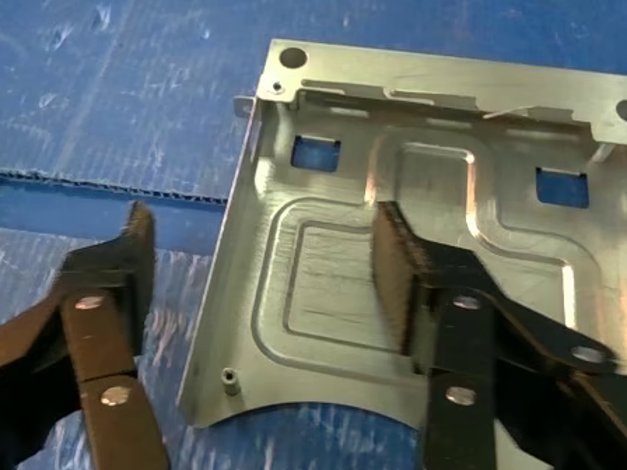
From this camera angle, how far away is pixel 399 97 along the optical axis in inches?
6.92

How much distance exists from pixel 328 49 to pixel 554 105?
6.4cm

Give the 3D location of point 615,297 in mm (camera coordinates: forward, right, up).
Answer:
(176, 79, -16)

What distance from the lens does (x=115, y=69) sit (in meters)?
0.214

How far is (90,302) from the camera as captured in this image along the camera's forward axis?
4.40 inches

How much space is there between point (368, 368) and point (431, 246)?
39mm

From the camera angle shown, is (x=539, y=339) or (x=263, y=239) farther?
(x=263, y=239)

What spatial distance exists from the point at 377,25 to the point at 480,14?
0.124 feet

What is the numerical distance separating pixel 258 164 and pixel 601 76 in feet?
0.323

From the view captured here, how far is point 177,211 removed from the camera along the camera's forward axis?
0.612ft

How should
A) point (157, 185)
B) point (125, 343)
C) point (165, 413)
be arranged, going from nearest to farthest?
1. point (125, 343)
2. point (165, 413)
3. point (157, 185)

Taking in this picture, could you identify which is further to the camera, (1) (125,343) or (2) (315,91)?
(2) (315,91)

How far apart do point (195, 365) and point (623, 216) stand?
12.7cm

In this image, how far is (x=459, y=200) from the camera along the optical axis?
18.8 centimetres

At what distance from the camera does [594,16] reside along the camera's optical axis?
0.232 meters

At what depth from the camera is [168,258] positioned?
17.9cm

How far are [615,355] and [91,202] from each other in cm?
14.7

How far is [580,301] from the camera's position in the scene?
175mm

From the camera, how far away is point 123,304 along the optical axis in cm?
11.9

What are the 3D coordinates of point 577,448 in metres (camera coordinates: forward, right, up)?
(0.104, 0.041, -0.034)

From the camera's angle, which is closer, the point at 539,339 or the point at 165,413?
the point at 539,339

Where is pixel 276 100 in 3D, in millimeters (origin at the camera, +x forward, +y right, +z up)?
(178, -11, 40)

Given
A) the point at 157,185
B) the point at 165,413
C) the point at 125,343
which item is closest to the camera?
the point at 125,343
